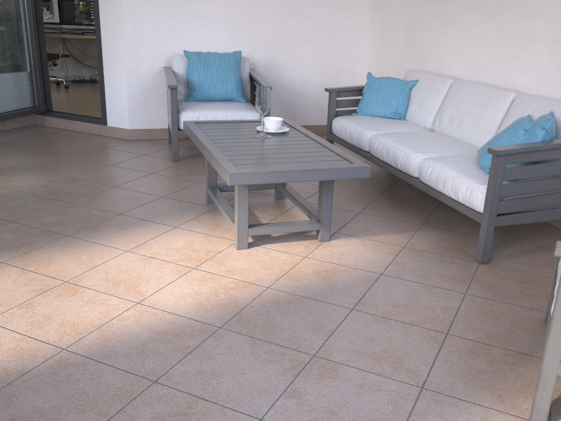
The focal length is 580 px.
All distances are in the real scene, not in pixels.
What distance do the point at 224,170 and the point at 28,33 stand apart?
144 inches

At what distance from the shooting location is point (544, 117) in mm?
2966

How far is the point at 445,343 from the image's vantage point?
7.25ft

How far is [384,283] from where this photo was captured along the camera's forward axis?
2.69 m

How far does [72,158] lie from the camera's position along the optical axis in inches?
182

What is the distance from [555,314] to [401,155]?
209 cm

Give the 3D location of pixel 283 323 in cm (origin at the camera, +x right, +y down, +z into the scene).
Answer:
(1, 45, 231)

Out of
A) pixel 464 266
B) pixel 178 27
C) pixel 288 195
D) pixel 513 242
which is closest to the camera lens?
pixel 464 266

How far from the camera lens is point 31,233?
3134mm

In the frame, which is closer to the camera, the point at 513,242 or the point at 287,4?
the point at 513,242

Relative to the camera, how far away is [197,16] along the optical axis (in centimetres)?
513

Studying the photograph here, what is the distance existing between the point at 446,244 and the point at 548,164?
67 centimetres

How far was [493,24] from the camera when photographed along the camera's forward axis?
155 inches

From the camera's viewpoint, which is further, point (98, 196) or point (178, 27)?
point (178, 27)

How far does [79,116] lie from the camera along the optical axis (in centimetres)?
554

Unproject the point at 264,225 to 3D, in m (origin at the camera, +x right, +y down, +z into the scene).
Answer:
(-0.08, 0.08, 3.03)

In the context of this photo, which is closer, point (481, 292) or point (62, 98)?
point (481, 292)

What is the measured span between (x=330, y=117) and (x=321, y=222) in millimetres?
1764

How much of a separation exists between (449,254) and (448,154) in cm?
77

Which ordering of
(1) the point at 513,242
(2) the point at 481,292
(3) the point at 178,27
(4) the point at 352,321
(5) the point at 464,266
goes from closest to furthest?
(4) the point at 352,321 → (2) the point at 481,292 → (5) the point at 464,266 → (1) the point at 513,242 → (3) the point at 178,27

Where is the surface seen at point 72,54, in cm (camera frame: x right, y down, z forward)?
(-327, -245, 938)

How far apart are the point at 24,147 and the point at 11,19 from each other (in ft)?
3.91

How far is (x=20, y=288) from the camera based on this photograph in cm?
254
